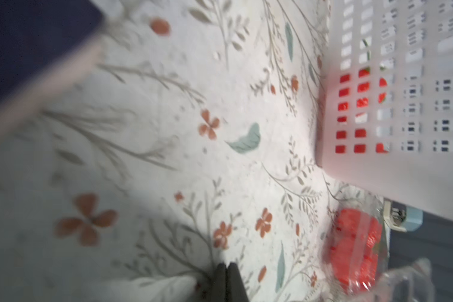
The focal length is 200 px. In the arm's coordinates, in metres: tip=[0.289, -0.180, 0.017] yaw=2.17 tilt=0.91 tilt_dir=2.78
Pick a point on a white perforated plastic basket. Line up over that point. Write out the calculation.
White perforated plastic basket: at (415, 139)
Spot straight below the gripper: (220, 270)
Gap right in the picture ≈ 0.091 m
Gap up in the picture ≈ 0.060 m
Picture right, in the arm's axes = (cos(yaw), sin(yaw)) = (cos(2.17), sin(2.17)) = (-0.564, 0.826)
Picture up, in the arm's axes = (-sin(yaw), cos(yaw)) = (-0.826, -0.564)
Move = gap right * picture right + gap up * picture up = 0.091 * (-0.564, 0.826) + 0.060 * (-0.826, -0.564) = (-0.101, 0.041) m
New position = tip + move = (0.289, -0.180) + (-0.101, 0.041) = (0.188, -0.139) m
Distance to move = sqrt((-0.101)^2 + 0.041^2) = 0.109 m
Lined up before moving (within 0.02 m)? 0.109 >= 0.02, so no
